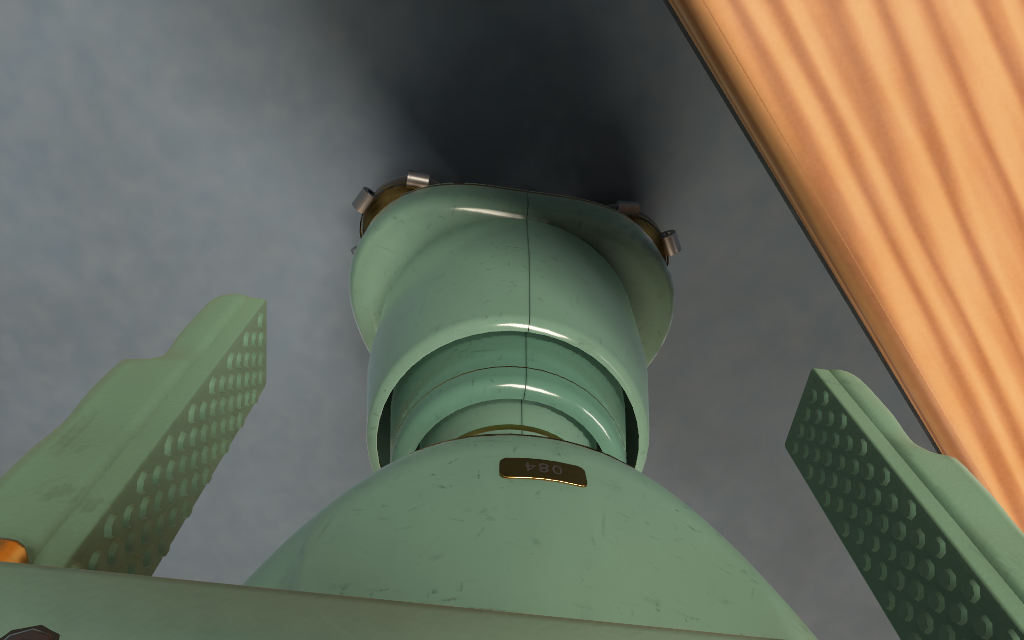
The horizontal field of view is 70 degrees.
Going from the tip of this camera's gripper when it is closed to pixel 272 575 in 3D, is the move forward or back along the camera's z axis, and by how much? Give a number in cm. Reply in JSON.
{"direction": "forward", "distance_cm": 26.4}

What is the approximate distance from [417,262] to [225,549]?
93.4 centimetres

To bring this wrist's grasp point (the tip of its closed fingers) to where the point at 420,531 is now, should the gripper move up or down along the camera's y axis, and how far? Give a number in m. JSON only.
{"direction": "down", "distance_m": 0.115}

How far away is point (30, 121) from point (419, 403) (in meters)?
0.91

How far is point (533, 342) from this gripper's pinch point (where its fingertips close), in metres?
0.60

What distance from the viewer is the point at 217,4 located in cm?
110.7

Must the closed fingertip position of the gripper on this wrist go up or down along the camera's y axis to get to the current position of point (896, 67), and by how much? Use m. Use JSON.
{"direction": "up", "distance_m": 0.159}

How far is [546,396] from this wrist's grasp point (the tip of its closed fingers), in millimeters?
552

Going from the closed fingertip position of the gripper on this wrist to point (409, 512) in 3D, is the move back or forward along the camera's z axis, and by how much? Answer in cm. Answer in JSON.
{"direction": "forward", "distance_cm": 30.4}

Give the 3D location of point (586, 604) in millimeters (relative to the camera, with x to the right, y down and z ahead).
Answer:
(39, 149, 384)

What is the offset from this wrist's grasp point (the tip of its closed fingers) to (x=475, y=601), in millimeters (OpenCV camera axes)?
(-24, 134, 227)

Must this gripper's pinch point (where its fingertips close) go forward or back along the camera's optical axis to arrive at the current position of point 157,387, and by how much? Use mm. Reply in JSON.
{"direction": "back", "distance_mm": 43}

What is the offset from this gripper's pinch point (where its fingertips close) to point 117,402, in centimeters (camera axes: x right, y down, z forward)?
(-6.2, 0.0, -4.8)

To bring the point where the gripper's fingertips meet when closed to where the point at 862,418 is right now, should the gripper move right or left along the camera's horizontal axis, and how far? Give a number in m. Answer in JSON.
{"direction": "right", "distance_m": 0.059}

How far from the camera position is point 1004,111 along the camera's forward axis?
43.9cm

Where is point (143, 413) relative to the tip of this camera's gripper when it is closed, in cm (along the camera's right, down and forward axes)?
(-5.7, 0.2, -4.9)

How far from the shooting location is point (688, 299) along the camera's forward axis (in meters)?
1.31

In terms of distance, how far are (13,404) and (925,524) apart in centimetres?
163.0

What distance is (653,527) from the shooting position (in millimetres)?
474

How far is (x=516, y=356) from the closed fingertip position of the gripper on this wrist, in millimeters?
579
